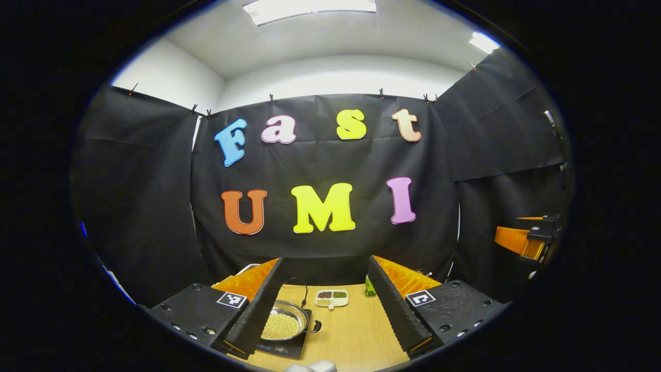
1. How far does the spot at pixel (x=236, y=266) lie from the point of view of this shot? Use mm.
~811 millimeters.
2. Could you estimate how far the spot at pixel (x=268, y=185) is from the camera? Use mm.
~873 millimeters.
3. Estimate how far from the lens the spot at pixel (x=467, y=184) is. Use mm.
~729 millimeters.
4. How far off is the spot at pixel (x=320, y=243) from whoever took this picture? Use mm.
~849 millimeters.
